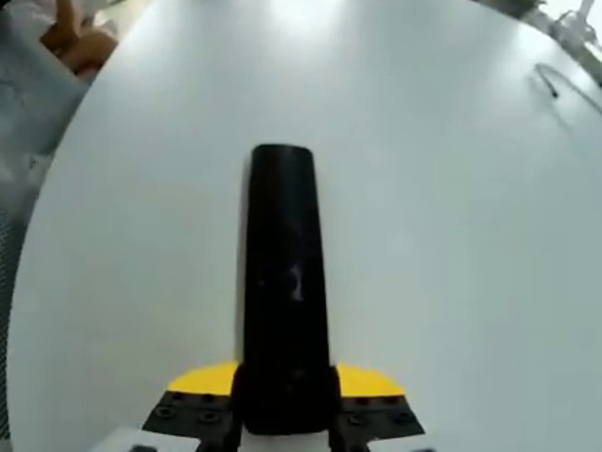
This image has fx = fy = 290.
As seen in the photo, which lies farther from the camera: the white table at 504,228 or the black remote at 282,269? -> the white table
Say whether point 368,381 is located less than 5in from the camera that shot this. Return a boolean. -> true
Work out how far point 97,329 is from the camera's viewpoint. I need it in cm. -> 12.1cm
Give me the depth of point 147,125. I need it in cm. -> 19.1cm
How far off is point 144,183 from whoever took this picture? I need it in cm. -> 16.6cm
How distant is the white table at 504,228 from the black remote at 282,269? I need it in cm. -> 15.6cm
